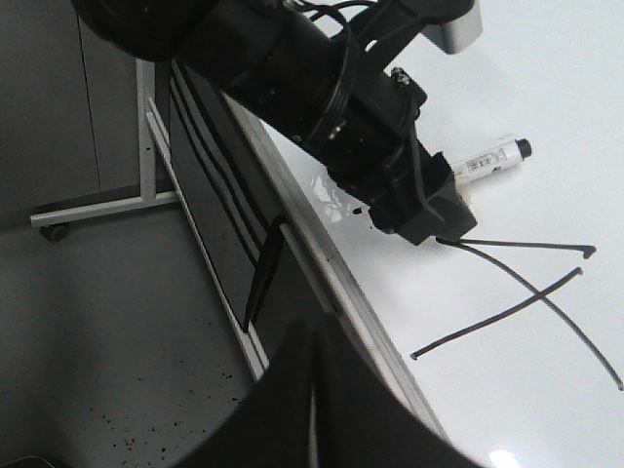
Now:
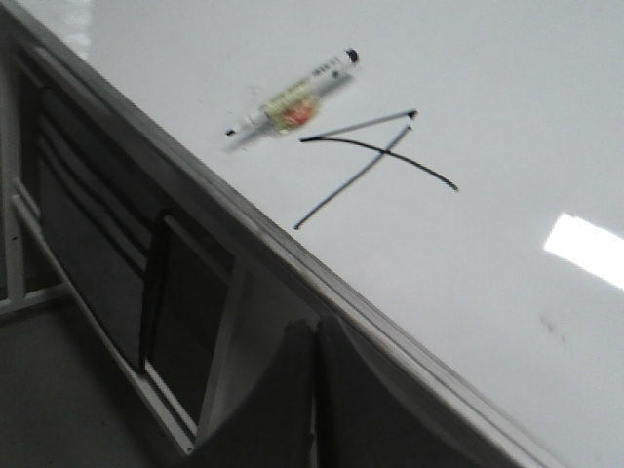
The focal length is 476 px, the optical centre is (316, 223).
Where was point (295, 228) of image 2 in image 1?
[413, 357]
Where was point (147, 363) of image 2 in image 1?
[251, 325]
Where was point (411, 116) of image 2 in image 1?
[585, 253]
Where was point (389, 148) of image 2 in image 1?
[546, 292]
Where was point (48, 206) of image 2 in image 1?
[177, 146]
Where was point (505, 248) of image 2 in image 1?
out of view
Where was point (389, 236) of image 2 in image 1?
[520, 413]
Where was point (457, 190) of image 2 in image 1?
[621, 388]
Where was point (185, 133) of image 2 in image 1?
[311, 183]
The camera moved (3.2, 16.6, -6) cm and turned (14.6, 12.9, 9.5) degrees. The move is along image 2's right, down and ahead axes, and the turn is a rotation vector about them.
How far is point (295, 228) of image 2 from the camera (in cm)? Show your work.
Match in image 1: (413, 357)
Lens distortion: small
With the camera's turn undone = (413, 357) rotated by (-14.6, -12.9, -9.5) degrees = (342, 484)
Disparity in y = 484 - 228 = 256 px
Pixels from centre = 484 - 223 = 261 px
Depth = (focal length × move down - pixels from centre × move ahead) / disparity = (476 × 16.6 - 261 × (-6)) / 256 = (7901.6 - (-1566)) / 256 = 9467.6 / 256 = 37.0 cm
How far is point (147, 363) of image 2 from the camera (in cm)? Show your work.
Match in image 1: (251, 325)
Lens distortion: small
With the camera's turn undone = (251, 325) rotated by (-14.6, -12.9, -9.5) degrees = (156, 494)
Disparity in y = 494 - 363 = 131 px
Pixels from centre = 494 - 223 = 271 px
Depth = (focal length × move down - pixels from centre × move ahead) / disparity = (476 × 16.6 - 271 × (-6)) / 131 = (7901.6 - (-1626)) / 131 = 9527.6 / 131 = 72.7 cm
